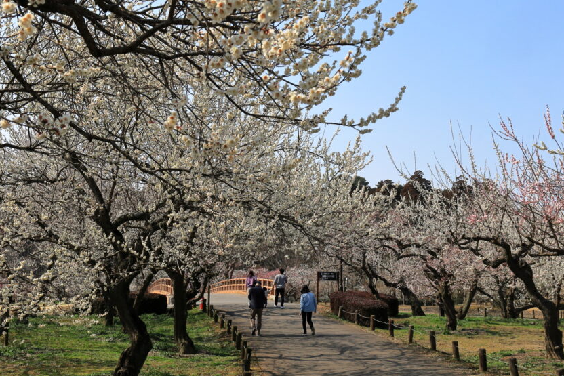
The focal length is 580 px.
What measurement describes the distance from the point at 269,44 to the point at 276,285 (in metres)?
25.2

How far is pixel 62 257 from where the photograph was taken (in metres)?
11.1

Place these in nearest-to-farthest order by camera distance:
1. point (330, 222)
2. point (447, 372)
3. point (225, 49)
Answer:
point (225, 49), point (447, 372), point (330, 222)

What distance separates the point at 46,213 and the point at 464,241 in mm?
11376

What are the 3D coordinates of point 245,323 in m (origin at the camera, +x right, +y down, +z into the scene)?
(-1.44, 5.33, 22.88)

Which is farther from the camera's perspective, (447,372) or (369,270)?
(369,270)

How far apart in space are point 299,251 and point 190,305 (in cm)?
1197

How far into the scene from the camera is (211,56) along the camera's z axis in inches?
228

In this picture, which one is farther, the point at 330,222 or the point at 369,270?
the point at 369,270

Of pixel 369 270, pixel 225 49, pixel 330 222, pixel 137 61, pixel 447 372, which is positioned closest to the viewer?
pixel 225 49

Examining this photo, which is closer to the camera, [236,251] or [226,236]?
[226,236]

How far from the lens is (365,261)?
83.8 ft

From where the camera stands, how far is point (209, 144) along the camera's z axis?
626 centimetres

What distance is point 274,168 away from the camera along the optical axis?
28.4ft

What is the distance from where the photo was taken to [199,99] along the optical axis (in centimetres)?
1363

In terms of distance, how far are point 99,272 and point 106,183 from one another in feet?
15.0

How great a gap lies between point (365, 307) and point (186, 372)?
10424 mm

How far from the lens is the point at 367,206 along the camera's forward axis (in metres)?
23.5

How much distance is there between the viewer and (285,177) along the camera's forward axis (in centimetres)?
1327

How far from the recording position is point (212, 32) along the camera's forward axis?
5.61 metres

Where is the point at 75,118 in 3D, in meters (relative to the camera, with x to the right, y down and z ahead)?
(-3.48, -1.18, 10.06)

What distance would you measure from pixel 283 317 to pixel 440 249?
7.26m

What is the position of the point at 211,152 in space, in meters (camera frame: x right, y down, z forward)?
(-0.78, -0.40, 6.51)
